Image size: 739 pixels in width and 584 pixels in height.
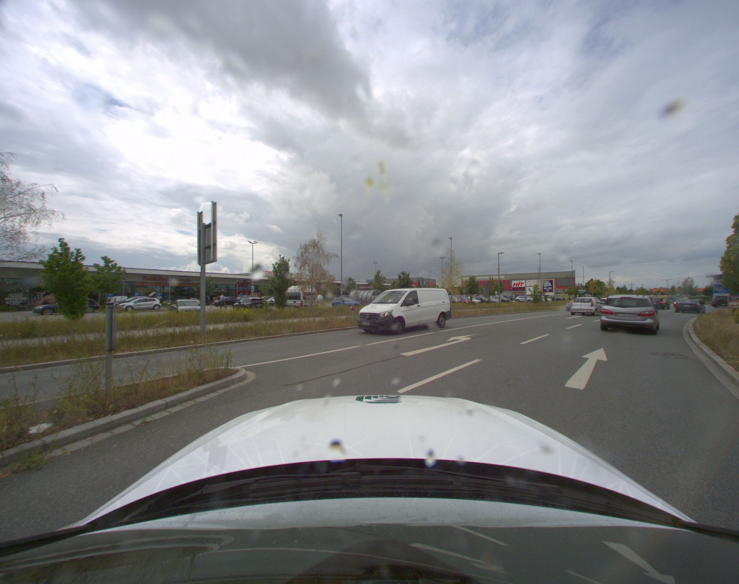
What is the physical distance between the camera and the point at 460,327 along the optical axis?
1277 cm

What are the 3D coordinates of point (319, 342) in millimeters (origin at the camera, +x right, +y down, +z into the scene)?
(-1801, 1665, 8965)

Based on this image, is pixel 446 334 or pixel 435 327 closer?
pixel 446 334

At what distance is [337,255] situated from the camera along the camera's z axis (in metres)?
21.5

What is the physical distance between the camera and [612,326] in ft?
37.8

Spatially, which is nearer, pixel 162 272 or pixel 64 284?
pixel 64 284

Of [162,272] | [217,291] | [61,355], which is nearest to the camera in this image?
[61,355]

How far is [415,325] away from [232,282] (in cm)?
6411

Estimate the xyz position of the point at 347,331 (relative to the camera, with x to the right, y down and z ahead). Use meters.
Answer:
(-1.15, 1.75, 11.97)

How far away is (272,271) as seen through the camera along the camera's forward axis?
24.8m

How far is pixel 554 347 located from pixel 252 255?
150 ft

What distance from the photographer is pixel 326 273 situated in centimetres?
2064

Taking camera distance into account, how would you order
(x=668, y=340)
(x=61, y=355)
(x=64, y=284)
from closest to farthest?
(x=61, y=355)
(x=668, y=340)
(x=64, y=284)

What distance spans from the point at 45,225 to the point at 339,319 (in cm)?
1334

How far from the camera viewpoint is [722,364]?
18.6 feet

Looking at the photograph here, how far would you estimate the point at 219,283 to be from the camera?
62.1 meters

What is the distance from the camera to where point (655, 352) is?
7327mm

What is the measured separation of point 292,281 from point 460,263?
19564 millimetres

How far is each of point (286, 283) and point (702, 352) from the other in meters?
24.1

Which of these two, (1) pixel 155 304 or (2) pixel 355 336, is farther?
(1) pixel 155 304

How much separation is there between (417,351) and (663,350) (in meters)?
6.80

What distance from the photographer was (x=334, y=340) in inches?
373

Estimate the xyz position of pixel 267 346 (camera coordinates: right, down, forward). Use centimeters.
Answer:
(-330, 169, 850)
